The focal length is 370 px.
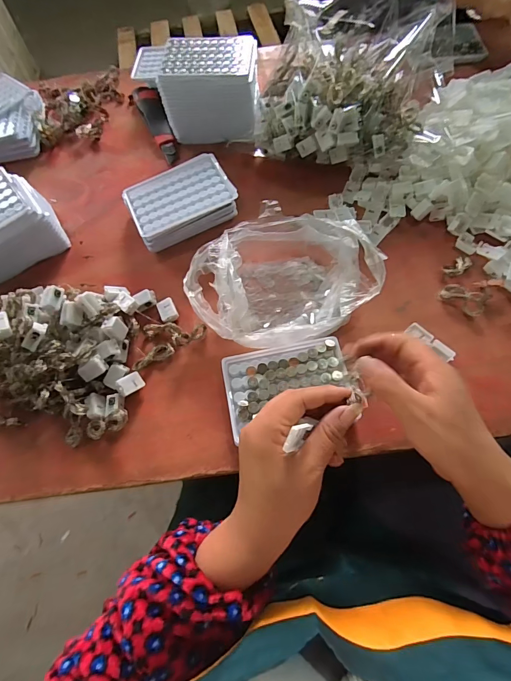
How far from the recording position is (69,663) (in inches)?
10.29

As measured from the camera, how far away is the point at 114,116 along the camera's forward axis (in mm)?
606

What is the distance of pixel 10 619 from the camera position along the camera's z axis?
0.770m

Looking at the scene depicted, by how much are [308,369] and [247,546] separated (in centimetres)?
18.7

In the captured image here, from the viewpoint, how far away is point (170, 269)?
1.581ft

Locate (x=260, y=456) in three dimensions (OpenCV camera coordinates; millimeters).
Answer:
(3, 82, 258)

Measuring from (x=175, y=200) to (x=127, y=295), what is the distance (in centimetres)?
14.0

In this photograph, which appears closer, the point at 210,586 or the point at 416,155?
the point at 210,586

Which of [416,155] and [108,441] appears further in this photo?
[416,155]

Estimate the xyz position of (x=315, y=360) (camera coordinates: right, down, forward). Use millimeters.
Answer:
(65, 21, 395)

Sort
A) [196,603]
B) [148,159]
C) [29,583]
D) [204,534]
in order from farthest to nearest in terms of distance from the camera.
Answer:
[29,583] > [148,159] > [204,534] > [196,603]

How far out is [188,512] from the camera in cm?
48.2

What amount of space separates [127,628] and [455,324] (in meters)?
0.423

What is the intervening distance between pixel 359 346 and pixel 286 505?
0.151m

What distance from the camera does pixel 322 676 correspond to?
230 millimetres

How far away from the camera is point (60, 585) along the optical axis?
0.796m

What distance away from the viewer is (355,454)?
371mm

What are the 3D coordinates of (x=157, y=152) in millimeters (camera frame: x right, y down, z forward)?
(-154, -294, 571)

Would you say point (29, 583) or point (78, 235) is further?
point (29, 583)

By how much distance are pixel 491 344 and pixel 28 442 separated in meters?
0.519

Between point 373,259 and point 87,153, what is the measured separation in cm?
48.5

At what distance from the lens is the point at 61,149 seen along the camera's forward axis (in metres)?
0.587

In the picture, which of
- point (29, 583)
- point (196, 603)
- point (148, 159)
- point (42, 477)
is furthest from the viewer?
point (29, 583)
